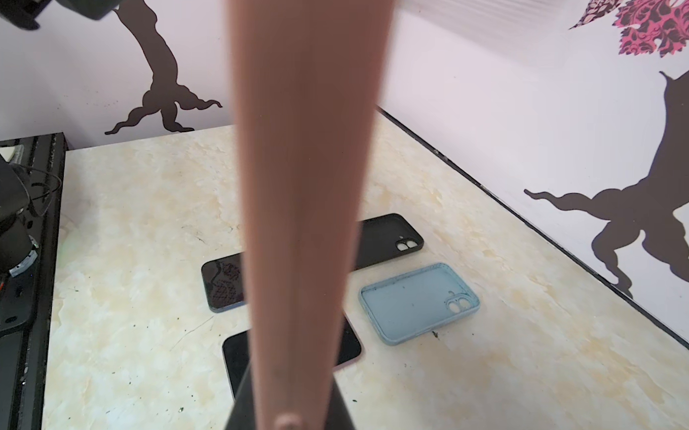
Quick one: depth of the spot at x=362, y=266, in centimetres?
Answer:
48.9 cm
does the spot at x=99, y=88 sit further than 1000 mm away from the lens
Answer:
nope
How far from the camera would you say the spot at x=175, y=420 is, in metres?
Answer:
0.312 m
